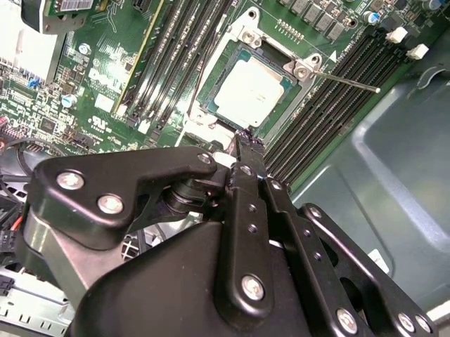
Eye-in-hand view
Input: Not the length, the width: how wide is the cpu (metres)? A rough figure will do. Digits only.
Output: 0.04
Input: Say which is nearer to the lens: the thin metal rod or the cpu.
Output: thin metal rod
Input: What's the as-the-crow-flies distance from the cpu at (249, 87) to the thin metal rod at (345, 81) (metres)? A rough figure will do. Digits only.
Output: 0.07
